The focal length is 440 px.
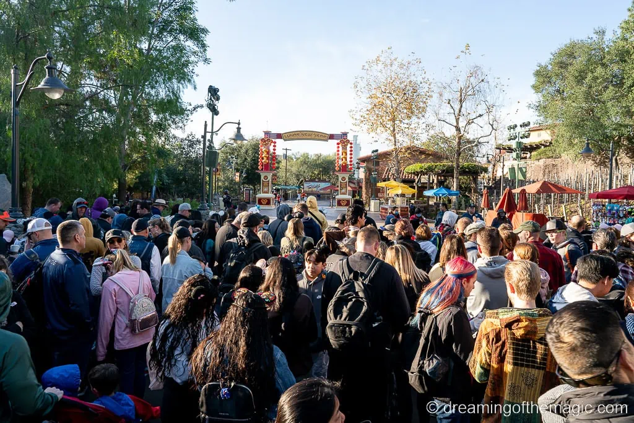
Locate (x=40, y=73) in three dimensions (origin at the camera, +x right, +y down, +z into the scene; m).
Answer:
(-8.65, -4.32, 13.75)

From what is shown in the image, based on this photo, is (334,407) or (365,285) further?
(365,285)

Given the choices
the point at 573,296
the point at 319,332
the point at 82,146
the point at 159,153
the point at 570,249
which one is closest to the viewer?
the point at 573,296

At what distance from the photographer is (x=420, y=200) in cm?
3622

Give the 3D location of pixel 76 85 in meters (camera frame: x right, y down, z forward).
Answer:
(-8.71, -4.55, 15.92)

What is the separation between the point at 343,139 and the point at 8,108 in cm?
1845

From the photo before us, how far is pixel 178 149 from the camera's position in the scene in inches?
1213

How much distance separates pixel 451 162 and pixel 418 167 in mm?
3912

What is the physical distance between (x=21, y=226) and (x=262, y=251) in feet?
23.5

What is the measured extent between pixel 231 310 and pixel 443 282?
1629 mm

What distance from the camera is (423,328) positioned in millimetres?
3201

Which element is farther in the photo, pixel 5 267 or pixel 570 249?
pixel 570 249

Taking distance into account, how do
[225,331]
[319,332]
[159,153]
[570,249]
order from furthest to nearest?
[159,153], [570,249], [319,332], [225,331]

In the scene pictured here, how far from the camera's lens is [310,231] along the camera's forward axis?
7.75m

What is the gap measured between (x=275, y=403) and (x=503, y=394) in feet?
4.71

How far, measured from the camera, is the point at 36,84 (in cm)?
1386

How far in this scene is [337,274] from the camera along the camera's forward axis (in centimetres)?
390

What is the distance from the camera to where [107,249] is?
545cm

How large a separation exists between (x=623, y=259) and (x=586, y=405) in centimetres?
373

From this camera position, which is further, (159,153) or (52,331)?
(159,153)

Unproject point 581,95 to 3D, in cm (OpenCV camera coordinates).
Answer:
(1556, -686, 2591)

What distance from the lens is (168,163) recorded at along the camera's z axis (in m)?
28.8

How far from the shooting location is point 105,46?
51.8 feet
